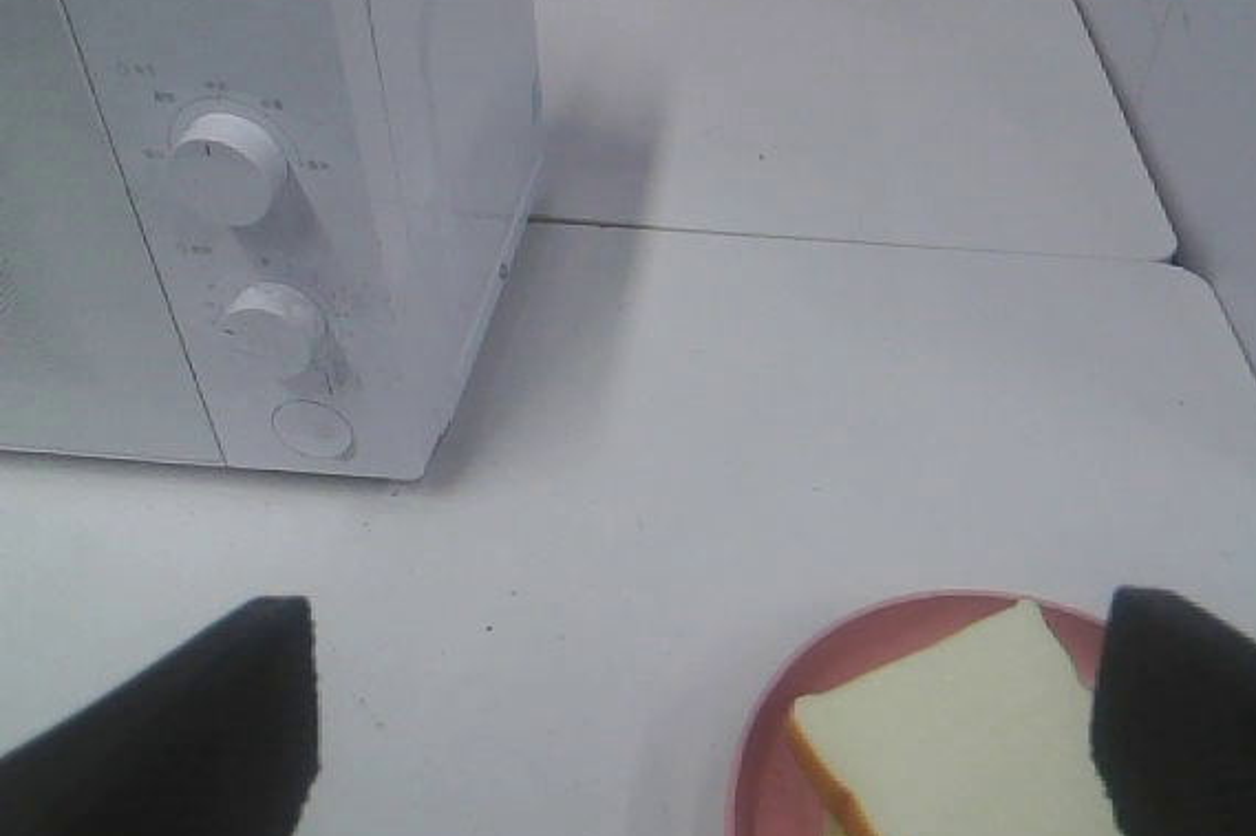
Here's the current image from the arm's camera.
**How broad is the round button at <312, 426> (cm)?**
It measures about 3.5 centimeters.

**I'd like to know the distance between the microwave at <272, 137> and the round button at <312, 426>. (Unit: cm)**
Around 14.7 centimeters.

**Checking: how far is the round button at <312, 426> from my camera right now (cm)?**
Estimated at 49.2 centimeters.

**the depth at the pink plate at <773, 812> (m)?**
Close to 0.405 meters.

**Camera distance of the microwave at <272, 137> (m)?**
About 0.394 meters.

